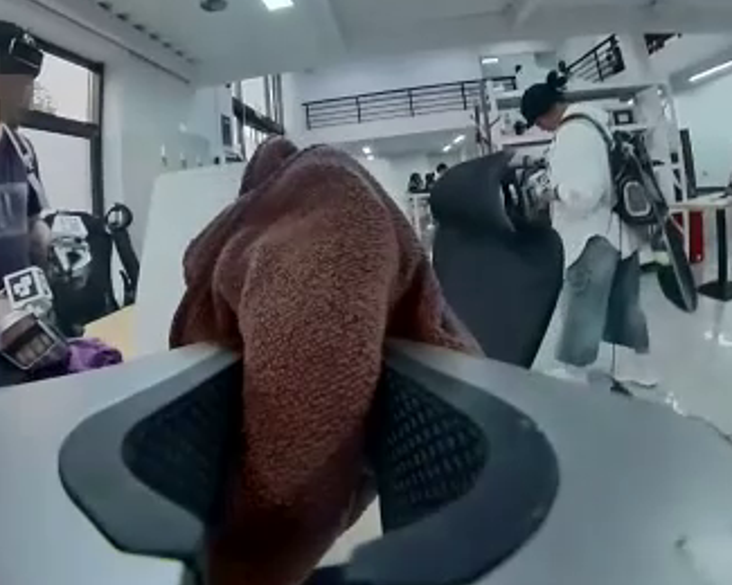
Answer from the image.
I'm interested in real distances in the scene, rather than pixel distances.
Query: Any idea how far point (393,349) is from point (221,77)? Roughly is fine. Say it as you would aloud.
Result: four hundred twenty-four centimetres
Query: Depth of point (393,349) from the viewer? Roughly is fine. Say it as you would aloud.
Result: eleven centimetres
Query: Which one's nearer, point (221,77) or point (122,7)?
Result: point (122,7)
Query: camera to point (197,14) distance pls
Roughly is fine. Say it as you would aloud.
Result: two hundred five centimetres
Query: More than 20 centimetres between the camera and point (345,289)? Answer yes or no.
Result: no
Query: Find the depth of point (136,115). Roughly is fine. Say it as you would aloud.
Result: two hundred thirty-seven centimetres
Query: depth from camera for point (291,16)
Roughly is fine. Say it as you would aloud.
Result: two hundred thirty-eight centimetres
